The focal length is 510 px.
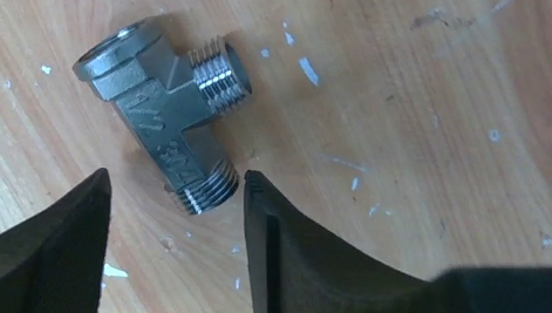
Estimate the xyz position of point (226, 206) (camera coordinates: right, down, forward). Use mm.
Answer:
(-16, 16, 163)

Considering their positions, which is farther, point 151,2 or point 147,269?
point 147,269

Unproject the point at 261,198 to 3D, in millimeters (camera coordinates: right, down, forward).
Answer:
(-4, 10, 121)

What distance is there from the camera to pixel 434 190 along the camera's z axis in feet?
0.519

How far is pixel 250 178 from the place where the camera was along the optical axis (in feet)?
0.451

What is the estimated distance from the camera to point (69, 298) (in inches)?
3.90

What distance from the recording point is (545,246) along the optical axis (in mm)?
166

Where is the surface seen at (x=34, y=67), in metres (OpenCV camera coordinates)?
(-0.073, -0.027, 0.143)

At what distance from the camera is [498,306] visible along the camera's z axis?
0.119 feet

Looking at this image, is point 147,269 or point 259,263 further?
point 147,269

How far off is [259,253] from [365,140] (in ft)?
0.170

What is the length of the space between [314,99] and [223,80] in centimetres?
3.3

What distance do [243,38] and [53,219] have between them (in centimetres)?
7.1

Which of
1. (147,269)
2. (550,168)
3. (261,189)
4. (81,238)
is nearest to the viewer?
(81,238)

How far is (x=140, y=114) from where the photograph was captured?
125mm

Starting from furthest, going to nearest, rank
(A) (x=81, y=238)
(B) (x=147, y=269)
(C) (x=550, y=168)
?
1. (B) (x=147, y=269)
2. (C) (x=550, y=168)
3. (A) (x=81, y=238)

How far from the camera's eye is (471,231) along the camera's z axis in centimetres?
16.4

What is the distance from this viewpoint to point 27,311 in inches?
2.91

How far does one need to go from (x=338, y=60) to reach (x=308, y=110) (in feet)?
0.055

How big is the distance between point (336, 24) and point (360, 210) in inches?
2.30

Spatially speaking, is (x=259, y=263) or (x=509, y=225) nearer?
(x=259, y=263)

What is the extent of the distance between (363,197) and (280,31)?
57 mm

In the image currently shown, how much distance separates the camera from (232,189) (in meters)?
0.148
